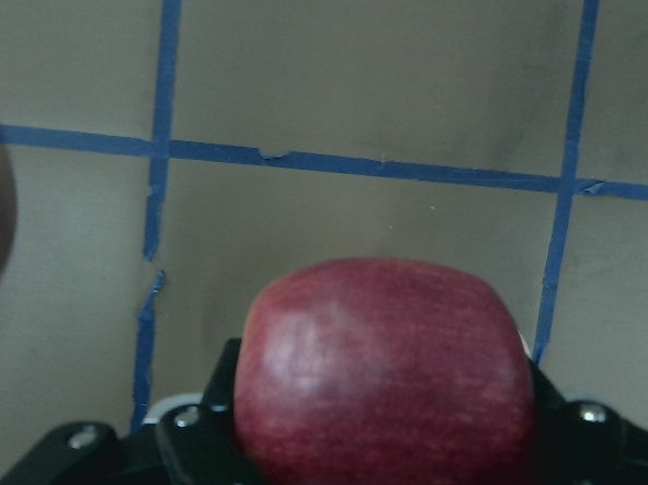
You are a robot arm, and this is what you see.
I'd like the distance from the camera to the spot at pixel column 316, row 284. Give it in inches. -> Looks like 5.0 inches.
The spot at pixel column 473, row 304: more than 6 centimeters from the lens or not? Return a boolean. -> True
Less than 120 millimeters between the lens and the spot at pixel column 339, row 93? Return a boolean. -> False
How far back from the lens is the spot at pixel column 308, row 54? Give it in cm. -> 28.7 centimeters or so.
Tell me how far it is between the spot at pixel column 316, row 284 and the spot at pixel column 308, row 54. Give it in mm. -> I get 198 millimeters.
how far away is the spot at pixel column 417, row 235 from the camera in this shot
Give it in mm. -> 308 millimeters from the camera.
